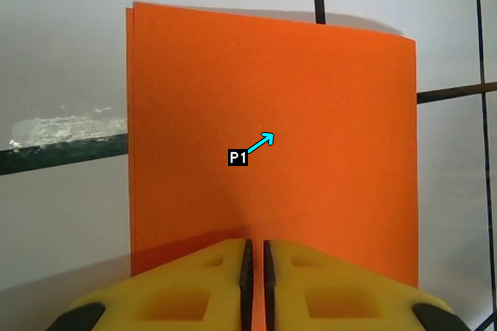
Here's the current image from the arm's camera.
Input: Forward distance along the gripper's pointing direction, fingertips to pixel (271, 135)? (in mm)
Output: 20 mm forward.
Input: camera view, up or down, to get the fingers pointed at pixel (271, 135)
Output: Up.
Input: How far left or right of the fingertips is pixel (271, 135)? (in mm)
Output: It's 3 mm to the right.
